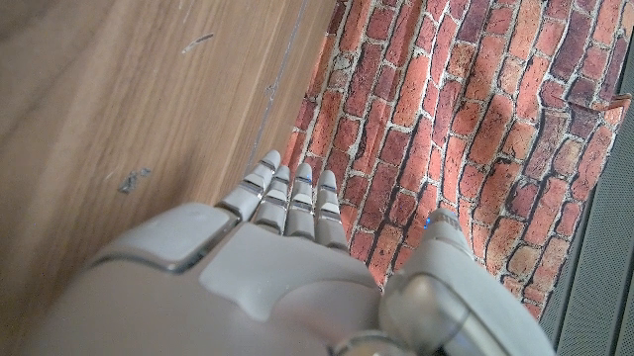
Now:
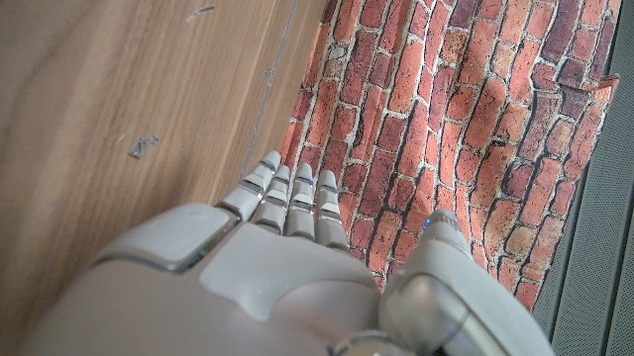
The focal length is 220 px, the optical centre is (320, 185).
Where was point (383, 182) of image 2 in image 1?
[385, 195]
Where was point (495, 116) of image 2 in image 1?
[501, 133]
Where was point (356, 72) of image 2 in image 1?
[360, 84]
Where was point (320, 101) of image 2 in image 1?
[324, 111]
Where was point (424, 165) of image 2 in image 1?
[427, 180]
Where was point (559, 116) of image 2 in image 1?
[567, 135]
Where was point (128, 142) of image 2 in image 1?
[117, 179]
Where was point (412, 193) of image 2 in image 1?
[414, 208]
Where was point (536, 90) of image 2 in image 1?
[544, 108]
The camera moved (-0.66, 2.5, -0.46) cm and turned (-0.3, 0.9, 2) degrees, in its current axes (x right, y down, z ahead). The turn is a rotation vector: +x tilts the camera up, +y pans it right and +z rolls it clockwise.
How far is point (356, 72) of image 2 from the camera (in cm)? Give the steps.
Same point in image 1: (360, 84)
Lens distortion: small, but non-square pixels can throw off triangulation
Depth by eye ≈ 61.5 cm
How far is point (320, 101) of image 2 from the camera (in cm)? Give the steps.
Same point in image 1: (324, 111)
Lens distortion: small
Corrected for the turn = (324, 111) rotated by (0.3, -0.9, -2) degrees = (318, 110)
Parallax in y = 110 − 101 = 9 px, too small to triangulate
Depth by eye ≈ 64.1 cm
